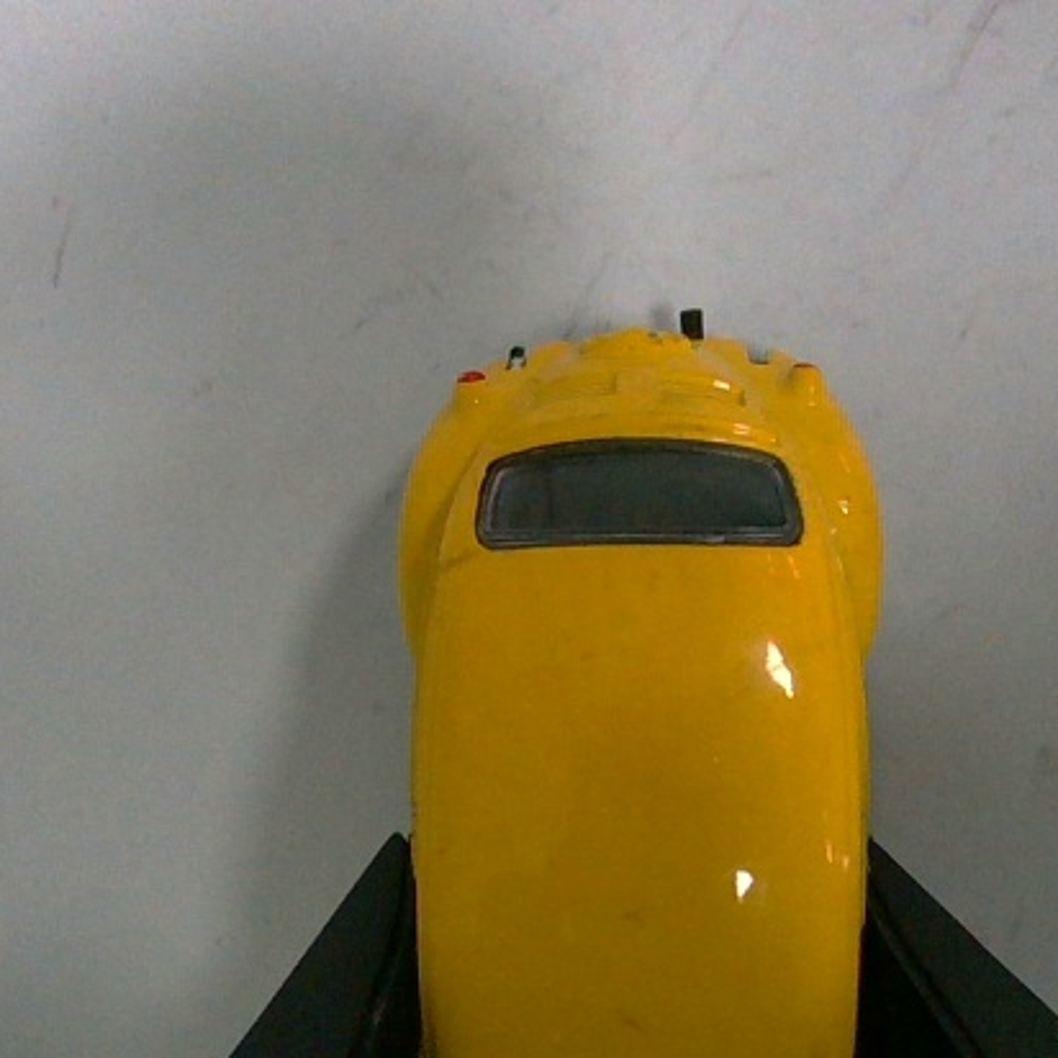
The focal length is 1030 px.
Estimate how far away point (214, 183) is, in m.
0.133
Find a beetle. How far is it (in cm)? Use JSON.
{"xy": [635, 748], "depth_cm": 7.6}
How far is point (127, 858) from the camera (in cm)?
13.8
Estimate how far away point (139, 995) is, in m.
0.139
